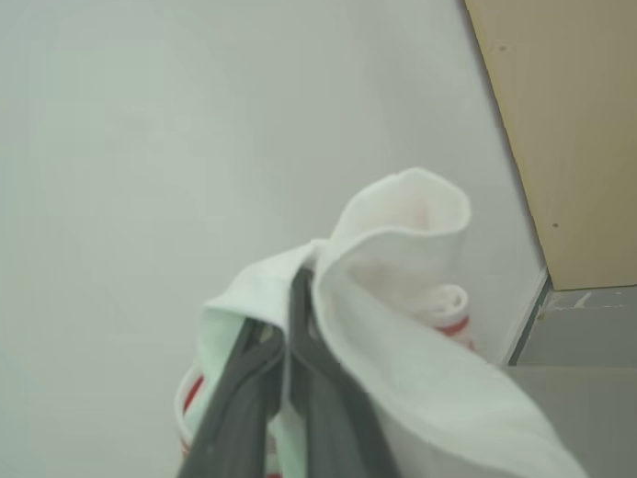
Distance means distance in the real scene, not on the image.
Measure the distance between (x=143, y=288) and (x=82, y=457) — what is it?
182 mm

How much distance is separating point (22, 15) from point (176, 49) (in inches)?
6.72

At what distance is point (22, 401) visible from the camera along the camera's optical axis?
38.5 cm

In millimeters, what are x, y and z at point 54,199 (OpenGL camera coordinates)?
(-261, 39, -422)

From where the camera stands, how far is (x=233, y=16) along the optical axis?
614 mm

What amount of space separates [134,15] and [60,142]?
7.22 inches

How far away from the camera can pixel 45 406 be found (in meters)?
0.40

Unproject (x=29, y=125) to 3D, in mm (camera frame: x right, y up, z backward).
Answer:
(-279, 111, -413)

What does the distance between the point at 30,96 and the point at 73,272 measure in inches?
6.93

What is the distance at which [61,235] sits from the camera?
421 millimetres

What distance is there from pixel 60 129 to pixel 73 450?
12.75 inches

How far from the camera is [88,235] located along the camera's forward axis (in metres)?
0.44

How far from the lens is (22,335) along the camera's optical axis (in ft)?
1.29

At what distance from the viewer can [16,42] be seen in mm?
412

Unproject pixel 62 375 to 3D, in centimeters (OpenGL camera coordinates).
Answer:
(-25.3, -13.5, -41.0)

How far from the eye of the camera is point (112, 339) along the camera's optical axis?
440mm

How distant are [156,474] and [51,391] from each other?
14.9cm

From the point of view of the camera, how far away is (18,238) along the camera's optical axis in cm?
39.7
